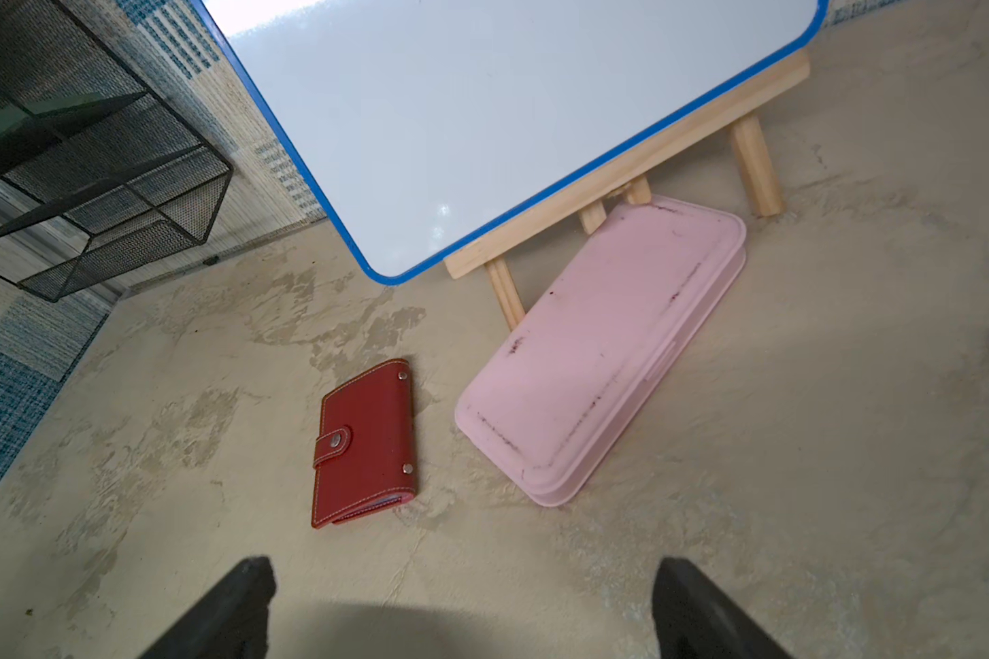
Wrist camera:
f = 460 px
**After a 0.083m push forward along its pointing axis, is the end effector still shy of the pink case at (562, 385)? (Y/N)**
Y

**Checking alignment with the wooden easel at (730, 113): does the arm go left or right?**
right

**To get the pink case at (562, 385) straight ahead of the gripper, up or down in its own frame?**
down

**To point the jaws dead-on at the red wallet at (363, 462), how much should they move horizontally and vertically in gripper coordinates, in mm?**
72mm to the left, 136mm down

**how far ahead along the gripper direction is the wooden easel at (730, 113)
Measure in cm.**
about 21.7cm

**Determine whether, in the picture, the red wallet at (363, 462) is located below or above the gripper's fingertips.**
above

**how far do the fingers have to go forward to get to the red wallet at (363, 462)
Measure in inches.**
about 7.4in

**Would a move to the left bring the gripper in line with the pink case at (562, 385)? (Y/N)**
N

